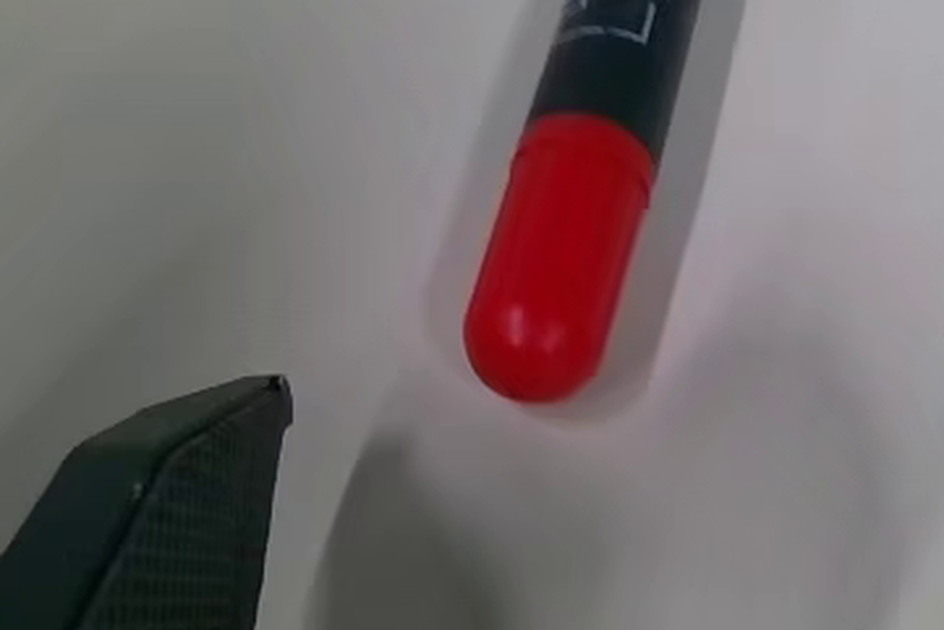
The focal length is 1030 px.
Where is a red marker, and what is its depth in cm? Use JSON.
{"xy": [584, 165], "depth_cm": 11.8}
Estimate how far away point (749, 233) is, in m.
0.136
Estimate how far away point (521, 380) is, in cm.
11.0
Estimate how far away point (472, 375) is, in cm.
12.4
